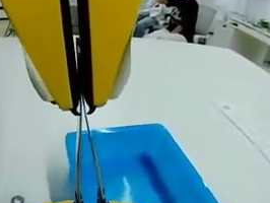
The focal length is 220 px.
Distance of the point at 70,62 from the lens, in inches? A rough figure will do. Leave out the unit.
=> 2
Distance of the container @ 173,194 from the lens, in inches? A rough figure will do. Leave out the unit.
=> 9
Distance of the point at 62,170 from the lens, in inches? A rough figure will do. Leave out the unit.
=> 9
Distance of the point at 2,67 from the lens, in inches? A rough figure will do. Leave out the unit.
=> 17
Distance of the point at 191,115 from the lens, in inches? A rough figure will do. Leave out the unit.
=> 16
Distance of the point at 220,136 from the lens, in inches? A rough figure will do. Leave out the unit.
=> 14
